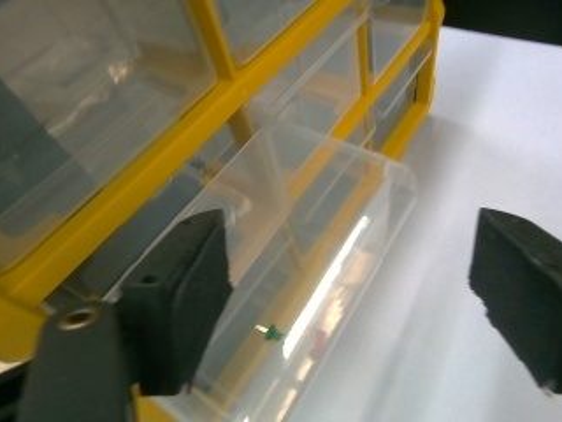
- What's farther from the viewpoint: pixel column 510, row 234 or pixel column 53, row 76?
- pixel column 53, row 76
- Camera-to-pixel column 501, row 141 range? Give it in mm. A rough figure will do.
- 396 mm
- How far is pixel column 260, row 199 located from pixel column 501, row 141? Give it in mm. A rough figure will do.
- 321 mm
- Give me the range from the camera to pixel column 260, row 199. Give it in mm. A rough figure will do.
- 208 mm
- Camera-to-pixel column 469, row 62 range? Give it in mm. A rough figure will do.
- 477 mm
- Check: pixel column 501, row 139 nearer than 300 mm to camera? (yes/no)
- no
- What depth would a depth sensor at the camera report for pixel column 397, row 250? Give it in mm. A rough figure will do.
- 344 mm
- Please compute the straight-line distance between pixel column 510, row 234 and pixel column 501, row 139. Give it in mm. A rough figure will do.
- 380 mm
